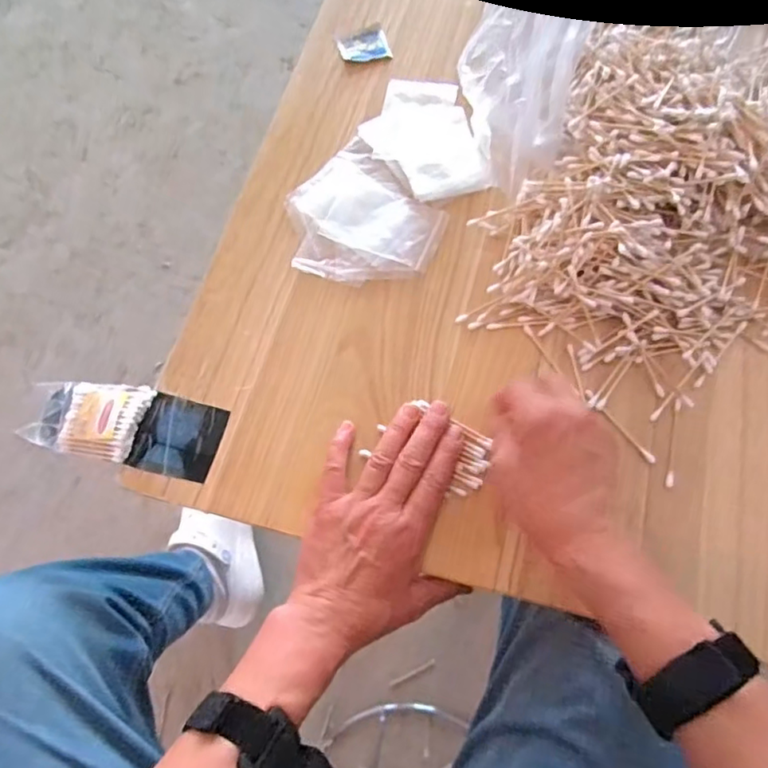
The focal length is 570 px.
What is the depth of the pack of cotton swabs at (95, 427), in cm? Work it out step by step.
Endpoints: (36, 385), (150, 406)
True size ≈ 9.5 cm
Size in the image = √((150 − 36)² + (406 − 385)²) = 116 px
Distance = focal length × true size ÷ size in the image = 570 × 9.5 ÷ 116 = 46.7 cm
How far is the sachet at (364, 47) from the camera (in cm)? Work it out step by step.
Endpoints: (340, 57), (387, 40)
True size ≈ 5.2 cm
Size in the image = √((387 − 340)² + (57 − 40)²) = 50 px
Distance = focal length × true size ÷ size in the image = 570 × 5.2 ÷ 50 = 59.3 cm
